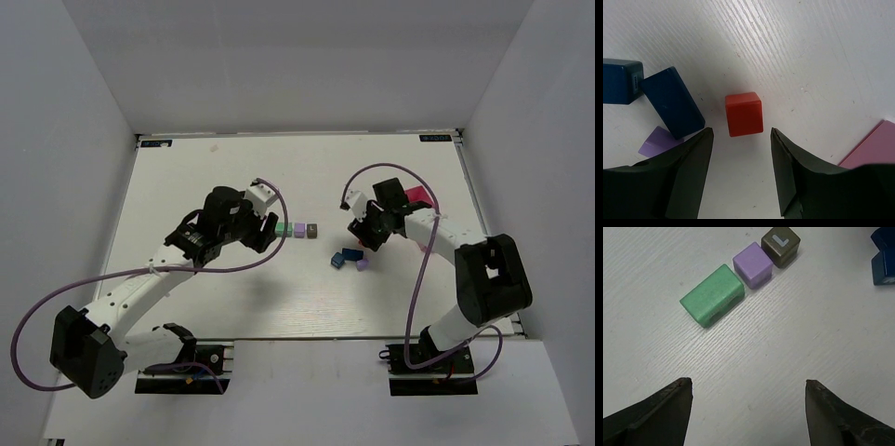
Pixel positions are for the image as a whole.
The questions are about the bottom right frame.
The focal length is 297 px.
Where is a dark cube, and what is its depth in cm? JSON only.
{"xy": [781, 244], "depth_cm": 29.3}
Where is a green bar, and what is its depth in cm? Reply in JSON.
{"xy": [714, 295], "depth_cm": 28.9}
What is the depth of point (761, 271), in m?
0.29
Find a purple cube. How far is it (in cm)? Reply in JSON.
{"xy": [752, 265], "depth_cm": 29.0}
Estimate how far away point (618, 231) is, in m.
0.32
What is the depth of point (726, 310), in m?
0.32
